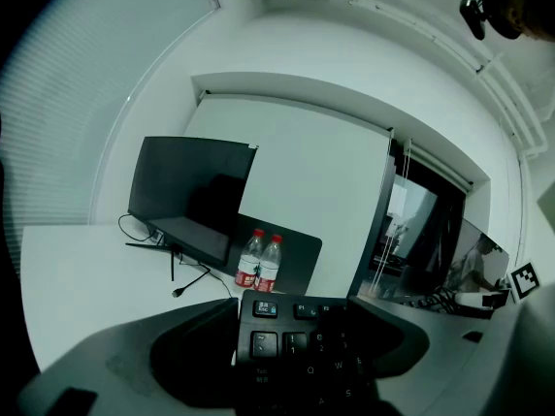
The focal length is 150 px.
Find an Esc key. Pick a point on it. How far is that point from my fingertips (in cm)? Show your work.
Where the fingertips would meet: pixel (303, 294), depth ≈ 11.0 cm
Esc key: pixel (263, 309), depth ≈ 9.4 cm
Ahead = object depth − fingertip depth = 9.4 − 11.0 = -1.6 cm
Right of the fingertips ≈ -2.9 cm
Down from the fingertips ≈ 0.4 cm
Total distance = √(ahead² + right² + down²) = √((-1.6)² + (-2.9)² + 0.4²) = 3.3 cm
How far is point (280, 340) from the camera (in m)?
0.081
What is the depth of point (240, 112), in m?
0.696
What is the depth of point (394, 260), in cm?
91.4
